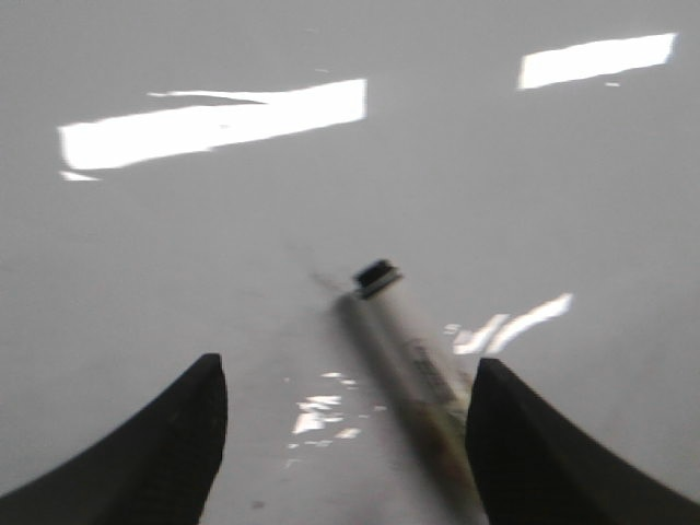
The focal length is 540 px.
distance camera to the marker at column 410, row 360 - 0.190 meters
sensor-to-spot at pixel column 539, row 420 distance - 0.088 meters
3D dist the marker at column 410, row 360 to the spot at pixel column 482, row 301 - 0.041 meters
distance from camera to the spot at pixel column 498, row 97 - 0.237 meters
the spot at pixel column 345, row 397 or the spot at pixel column 482, row 301 in front - The spot at pixel column 345, row 397
the spot at pixel column 562, row 316 z-depth - 0.224 meters
